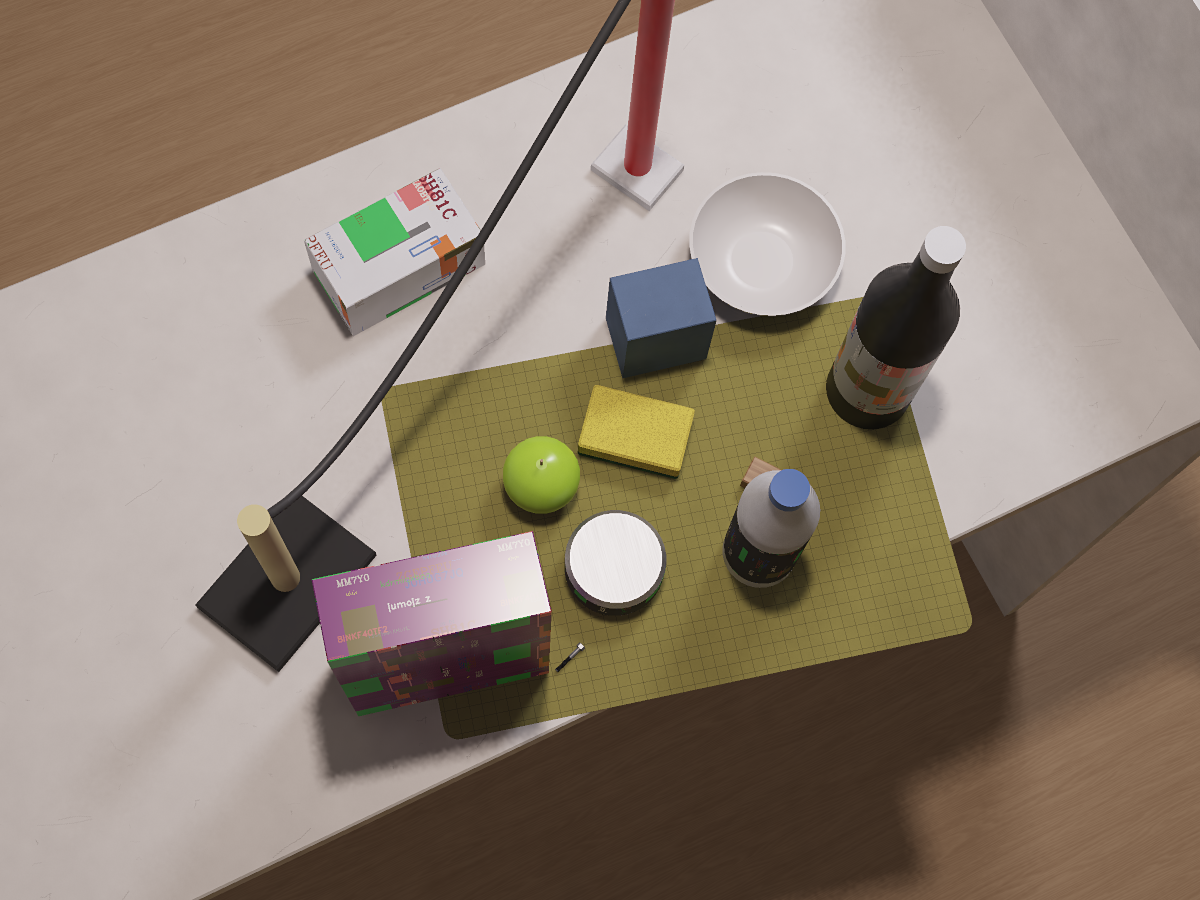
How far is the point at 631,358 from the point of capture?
4.887 ft

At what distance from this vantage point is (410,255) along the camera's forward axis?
4.895ft

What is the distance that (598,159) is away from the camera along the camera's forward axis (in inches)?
62.32

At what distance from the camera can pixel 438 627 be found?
122.4 centimetres

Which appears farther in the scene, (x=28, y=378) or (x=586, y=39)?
(x=586, y=39)

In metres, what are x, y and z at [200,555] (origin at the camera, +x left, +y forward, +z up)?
(0.338, 1.469, -0.089)

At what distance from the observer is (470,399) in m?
1.521

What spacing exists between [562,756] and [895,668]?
1.489 ft

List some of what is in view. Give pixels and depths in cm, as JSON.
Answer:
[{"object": "box", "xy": [436, 623], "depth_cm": 122.4}, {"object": "bowl", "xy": [767, 243], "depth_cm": 157.5}]

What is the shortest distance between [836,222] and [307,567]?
1.815 feet

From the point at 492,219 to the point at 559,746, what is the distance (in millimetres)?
1077

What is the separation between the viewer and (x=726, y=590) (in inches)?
58.12

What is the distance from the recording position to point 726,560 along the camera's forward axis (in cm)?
147.2

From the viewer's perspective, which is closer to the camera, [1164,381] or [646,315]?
[646,315]

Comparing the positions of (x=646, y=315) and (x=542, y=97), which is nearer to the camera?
(x=646, y=315)

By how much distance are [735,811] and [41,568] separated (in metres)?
1.061

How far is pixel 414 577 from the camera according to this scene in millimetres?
1234

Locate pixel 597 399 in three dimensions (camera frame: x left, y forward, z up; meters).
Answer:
(0.002, 1.498, 0.044)
